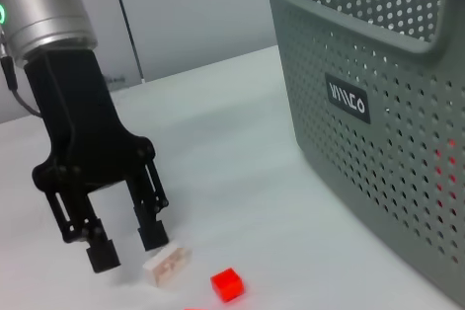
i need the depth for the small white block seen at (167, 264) 0.430 m
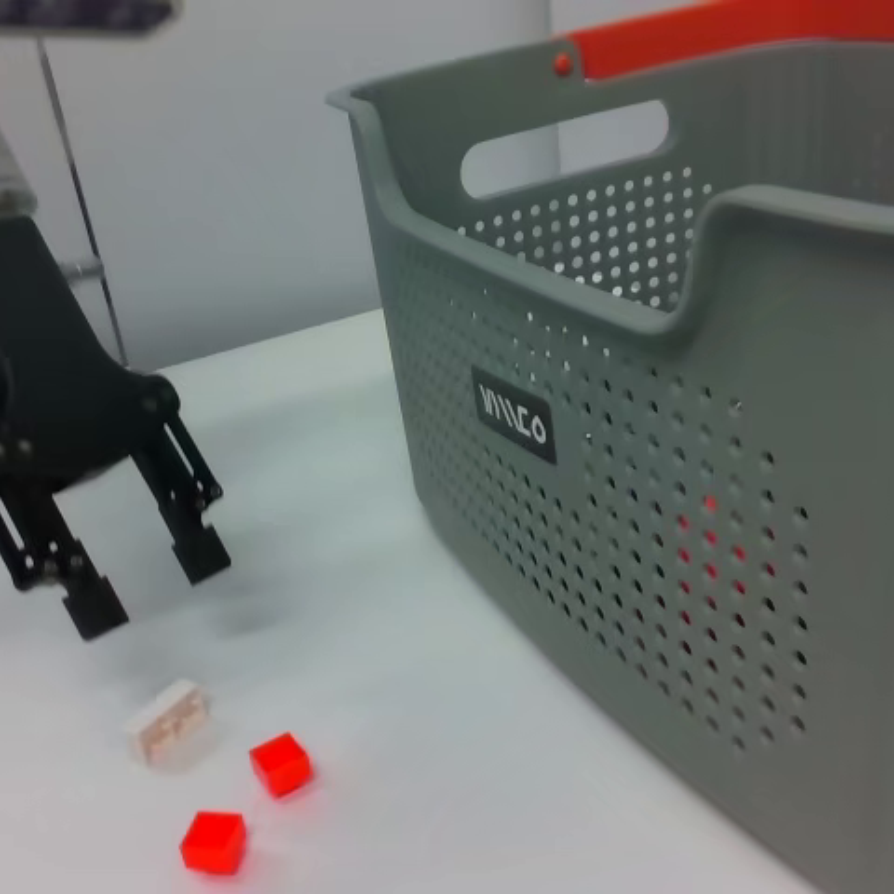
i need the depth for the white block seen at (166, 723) 0.425 m
